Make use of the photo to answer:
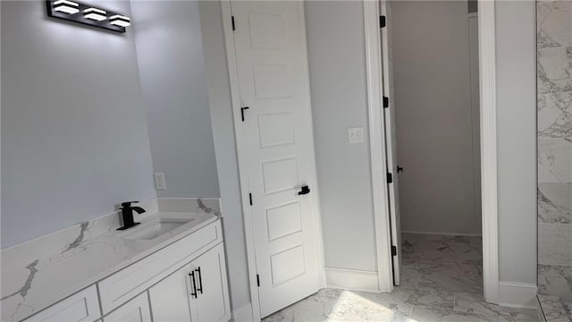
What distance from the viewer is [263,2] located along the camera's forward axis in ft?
8.61

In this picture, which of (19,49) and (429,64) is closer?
(19,49)

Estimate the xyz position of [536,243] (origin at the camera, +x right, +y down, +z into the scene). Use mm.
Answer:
(1676, 553, 2516)

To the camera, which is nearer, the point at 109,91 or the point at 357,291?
the point at 109,91

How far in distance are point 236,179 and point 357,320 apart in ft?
4.23

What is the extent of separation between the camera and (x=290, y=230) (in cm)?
285

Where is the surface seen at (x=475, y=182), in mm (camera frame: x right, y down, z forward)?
(1950, 225, 3863)

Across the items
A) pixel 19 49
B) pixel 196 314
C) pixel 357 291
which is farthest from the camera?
pixel 357 291

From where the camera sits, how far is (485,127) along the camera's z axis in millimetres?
2527

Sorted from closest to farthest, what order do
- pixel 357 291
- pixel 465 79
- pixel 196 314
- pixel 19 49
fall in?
1. pixel 19 49
2. pixel 196 314
3. pixel 357 291
4. pixel 465 79

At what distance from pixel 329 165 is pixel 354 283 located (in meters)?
0.98

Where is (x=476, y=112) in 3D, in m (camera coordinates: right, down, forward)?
(1.91, -0.49, 3.77)

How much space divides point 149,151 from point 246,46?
3.20 ft

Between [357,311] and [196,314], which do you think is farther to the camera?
[357,311]

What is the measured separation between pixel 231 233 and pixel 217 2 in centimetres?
152

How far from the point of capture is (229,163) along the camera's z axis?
8.21 feet

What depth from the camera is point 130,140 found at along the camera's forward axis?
243 cm

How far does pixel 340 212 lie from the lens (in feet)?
9.79

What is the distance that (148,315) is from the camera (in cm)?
183

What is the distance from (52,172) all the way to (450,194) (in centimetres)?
361

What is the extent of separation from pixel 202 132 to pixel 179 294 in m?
0.98

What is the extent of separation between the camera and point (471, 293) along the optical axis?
2.83 meters

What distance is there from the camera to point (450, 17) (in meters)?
3.72
